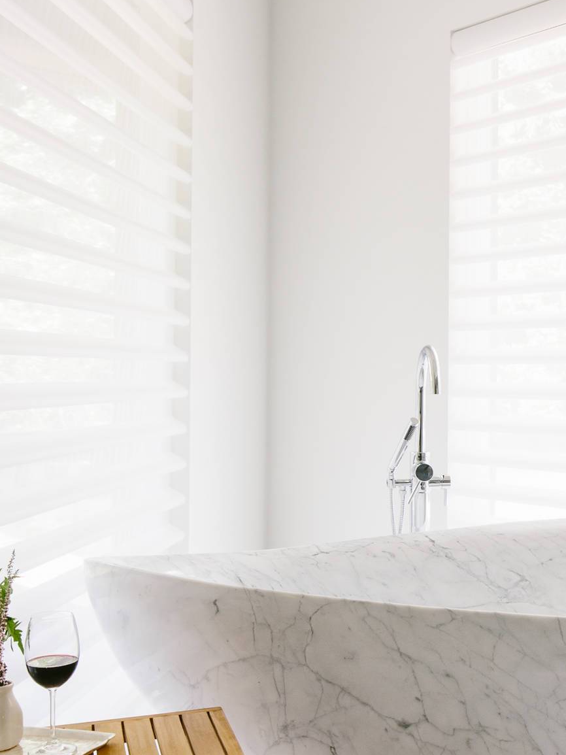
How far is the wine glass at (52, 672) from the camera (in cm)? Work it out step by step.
Endpoints: (53, 611), (53, 738)
Actual size ≈ 20.2 cm
Size in the image = 738 − 611 = 127 px
Focal length ≈ 1010 px
Depth = focal length × actual size ÷ size in the image = 1010 × 20.2 ÷ 127 = 160.6 cm
